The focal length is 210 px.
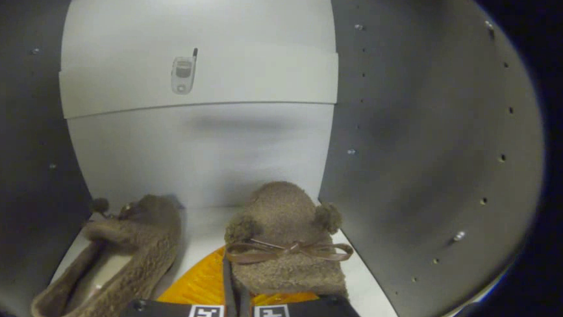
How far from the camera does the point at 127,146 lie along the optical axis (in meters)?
0.205

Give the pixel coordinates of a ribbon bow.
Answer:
(287, 251)

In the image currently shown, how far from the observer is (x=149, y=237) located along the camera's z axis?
140 mm

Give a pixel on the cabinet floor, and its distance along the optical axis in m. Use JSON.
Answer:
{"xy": [202, 227], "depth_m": 0.234}

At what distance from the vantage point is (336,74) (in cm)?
24.1

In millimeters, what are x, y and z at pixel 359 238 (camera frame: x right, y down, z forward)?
(91, 99, 212)

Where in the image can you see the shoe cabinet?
(423, 136)

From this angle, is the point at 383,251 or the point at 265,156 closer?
the point at 383,251

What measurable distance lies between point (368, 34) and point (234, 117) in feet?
0.599

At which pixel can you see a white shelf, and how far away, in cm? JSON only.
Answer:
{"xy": [199, 84], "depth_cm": 20.3}

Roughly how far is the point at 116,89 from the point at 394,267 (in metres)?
0.352

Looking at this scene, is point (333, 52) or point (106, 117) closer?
point (106, 117)

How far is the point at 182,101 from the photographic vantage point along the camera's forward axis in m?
0.205

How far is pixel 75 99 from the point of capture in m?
0.153

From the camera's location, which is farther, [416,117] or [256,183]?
[256,183]

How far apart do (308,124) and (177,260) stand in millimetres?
234

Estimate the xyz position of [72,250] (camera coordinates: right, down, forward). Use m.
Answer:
(-0.238, 0.128, 0.133)

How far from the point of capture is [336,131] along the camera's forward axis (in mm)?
260

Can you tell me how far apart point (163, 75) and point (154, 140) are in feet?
0.289

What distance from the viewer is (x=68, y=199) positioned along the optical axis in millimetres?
157

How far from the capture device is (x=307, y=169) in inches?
11.51
